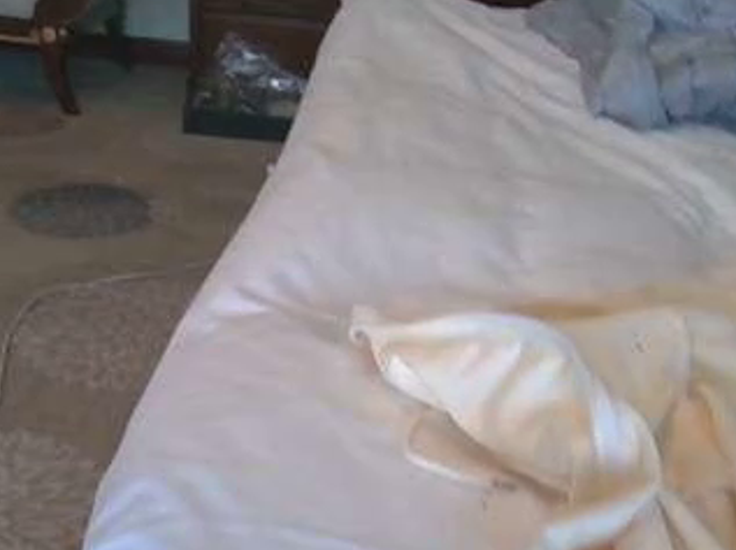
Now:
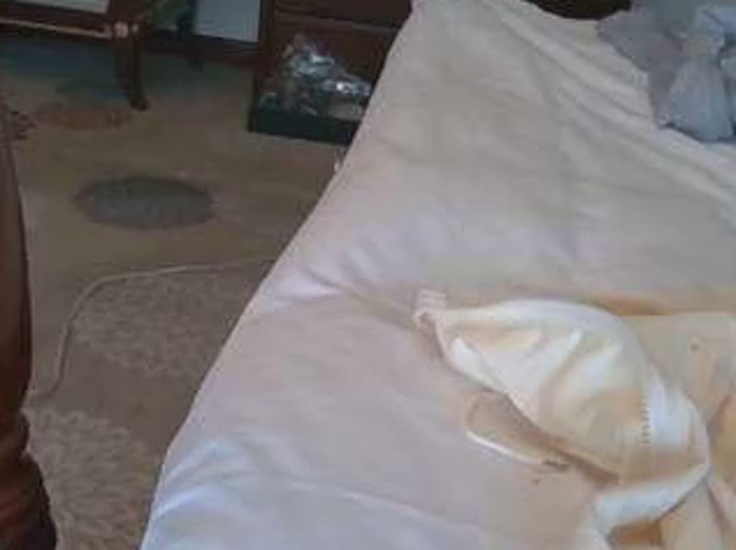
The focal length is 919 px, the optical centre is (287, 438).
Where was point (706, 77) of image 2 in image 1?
[637, 64]
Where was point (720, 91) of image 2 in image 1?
[651, 77]
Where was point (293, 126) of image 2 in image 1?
[229, 125]
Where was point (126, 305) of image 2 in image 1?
[67, 317]
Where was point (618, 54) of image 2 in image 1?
[548, 43]
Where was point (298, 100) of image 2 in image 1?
[233, 99]
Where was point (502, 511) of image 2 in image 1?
[449, 540]
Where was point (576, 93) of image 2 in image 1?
[509, 85]
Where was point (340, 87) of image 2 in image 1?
[274, 83]
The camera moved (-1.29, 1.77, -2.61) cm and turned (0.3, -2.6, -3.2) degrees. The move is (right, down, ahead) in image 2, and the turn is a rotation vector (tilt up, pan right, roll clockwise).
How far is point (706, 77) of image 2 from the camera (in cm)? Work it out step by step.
Match in image 1: (637, 64)
Lens distortion: small
With the camera's turn undone = (637, 64) rotated by (-0.3, 2.6, 3.2) degrees = (706, 84)
Disparity in y = 84 − 77 = 7 px, too small to triangulate
Estimated depth ≈ 102.4 cm
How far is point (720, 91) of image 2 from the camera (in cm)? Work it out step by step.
Match in image 1: (651, 77)
Lens distortion: small
With the camera's turn undone = (651, 77) rotated by (-0.3, 2.6, 3.2) degrees = (719, 98)
Disparity in y = 98 − 91 = 7 px, too small to triangulate
Estimated depth ≈ 100.1 cm
